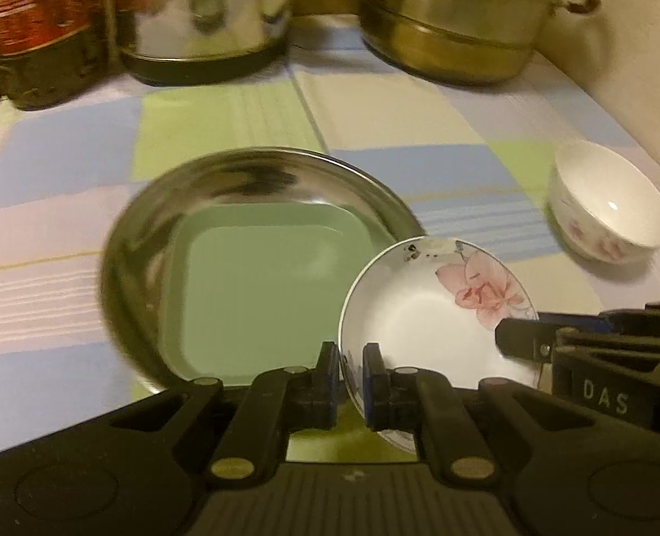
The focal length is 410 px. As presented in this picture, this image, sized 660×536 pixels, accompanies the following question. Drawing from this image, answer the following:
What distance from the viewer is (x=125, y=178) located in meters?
0.322

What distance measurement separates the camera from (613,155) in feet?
1.017

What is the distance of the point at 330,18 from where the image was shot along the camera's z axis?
56.3 cm

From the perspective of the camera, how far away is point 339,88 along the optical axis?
0.432 meters

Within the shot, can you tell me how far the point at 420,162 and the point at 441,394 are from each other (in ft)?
1.005

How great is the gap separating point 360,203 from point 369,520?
0.264 meters

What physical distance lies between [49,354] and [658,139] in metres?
0.730

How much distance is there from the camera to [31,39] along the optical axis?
30.6cm

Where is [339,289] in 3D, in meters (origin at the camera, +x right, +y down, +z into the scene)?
(0.007, 0.015, 0.277)

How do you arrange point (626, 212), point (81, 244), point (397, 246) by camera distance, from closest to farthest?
point (397, 246) → point (81, 244) → point (626, 212)

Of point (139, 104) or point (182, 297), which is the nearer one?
point (182, 297)

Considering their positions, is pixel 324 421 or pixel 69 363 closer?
pixel 324 421

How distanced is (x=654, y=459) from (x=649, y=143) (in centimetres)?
61.1

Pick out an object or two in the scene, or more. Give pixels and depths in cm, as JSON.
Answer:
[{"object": "square green plate", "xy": [253, 300], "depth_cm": 26.5}, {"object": "pink flower", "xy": [480, 286], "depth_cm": 19.7}, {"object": "round steel dish", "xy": [253, 161], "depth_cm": 30.6}]

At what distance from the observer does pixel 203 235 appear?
0.959ft

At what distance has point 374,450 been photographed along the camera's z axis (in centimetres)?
21.1

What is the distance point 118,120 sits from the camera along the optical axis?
371 mm

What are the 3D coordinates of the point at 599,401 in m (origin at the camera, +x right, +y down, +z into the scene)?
(0.086, 0.044, 0.107)
